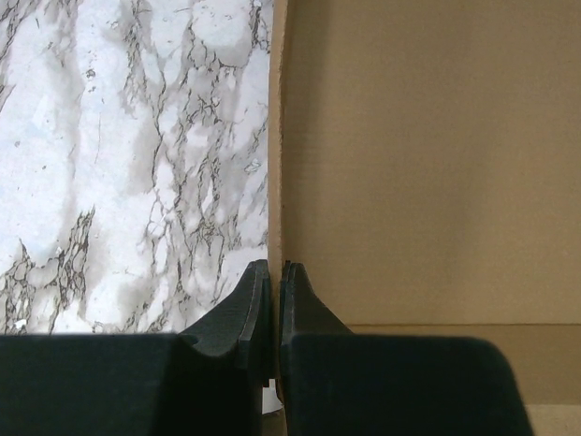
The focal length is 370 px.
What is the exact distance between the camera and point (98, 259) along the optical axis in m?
0.253

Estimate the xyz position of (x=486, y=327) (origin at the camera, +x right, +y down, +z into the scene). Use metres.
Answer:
(0.105, 0.059, 0.193)

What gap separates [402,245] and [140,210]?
175 millimetres

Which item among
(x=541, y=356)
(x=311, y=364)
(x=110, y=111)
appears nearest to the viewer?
(x=311, y=364)

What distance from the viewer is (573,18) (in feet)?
0.637

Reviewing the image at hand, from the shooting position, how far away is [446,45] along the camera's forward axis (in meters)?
0.194

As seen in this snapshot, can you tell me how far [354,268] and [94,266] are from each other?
0.179 metres

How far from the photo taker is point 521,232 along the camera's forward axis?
0.637 ft

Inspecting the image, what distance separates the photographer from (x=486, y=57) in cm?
19.5

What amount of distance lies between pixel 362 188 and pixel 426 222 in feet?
0.126

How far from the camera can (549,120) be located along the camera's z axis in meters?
0.195

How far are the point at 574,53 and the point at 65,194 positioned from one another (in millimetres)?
330

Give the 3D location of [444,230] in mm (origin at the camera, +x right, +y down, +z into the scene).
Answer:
(82, 7, 193)

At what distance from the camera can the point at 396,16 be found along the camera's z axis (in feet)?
0.634

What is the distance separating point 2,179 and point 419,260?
0.296 meters

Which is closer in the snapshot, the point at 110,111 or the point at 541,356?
the point at 541,356

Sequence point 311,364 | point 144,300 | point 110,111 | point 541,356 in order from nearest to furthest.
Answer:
point 311,364
point 541,356
point 144,300
point 110,111

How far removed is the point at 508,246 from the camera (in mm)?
194

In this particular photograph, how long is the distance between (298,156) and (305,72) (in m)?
0.044

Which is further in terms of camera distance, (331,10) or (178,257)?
(178,257)

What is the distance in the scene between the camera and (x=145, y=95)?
0.878 ft

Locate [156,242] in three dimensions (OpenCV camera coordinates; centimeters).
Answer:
(-9.1, 1.7, 25.0)

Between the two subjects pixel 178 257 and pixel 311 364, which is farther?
pixel 178 257
